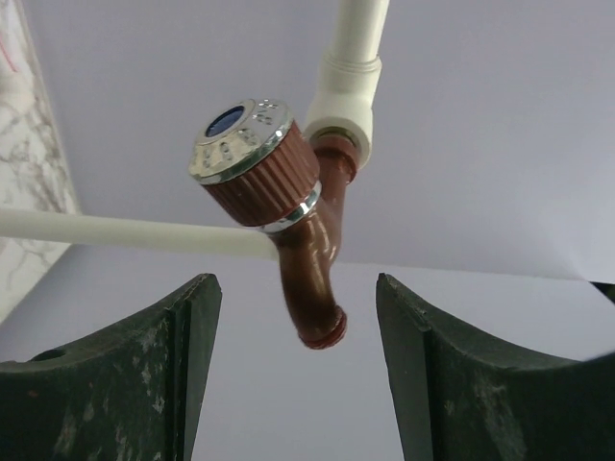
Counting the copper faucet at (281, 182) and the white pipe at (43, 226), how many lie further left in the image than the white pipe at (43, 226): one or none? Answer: none
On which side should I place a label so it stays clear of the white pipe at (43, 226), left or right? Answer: right
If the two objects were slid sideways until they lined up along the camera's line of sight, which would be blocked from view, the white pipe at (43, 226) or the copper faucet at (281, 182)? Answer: the white pipe
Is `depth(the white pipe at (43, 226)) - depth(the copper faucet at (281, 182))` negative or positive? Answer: positive
